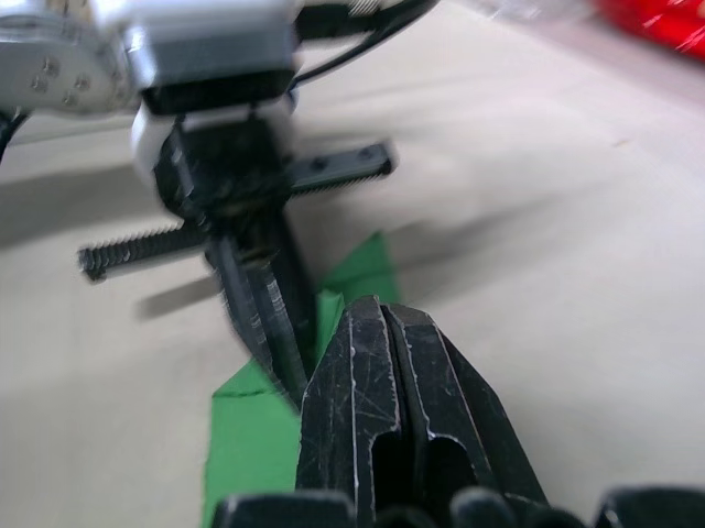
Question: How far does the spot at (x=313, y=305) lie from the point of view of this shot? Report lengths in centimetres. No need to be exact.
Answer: 14 cm

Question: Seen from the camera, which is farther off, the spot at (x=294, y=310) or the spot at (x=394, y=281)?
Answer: The spot at (x=394, y=281)

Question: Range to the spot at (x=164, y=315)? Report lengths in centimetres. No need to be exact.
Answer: 16 cm

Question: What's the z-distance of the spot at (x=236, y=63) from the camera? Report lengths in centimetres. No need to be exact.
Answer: 10 cm

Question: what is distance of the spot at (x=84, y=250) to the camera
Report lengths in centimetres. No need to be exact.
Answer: 14 cm

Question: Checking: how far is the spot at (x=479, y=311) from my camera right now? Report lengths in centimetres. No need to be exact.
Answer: 15 cm

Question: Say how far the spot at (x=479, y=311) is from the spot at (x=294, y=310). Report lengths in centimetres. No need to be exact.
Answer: 7 cm

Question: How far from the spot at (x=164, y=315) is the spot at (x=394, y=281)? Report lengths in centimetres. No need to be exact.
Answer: 9 cm

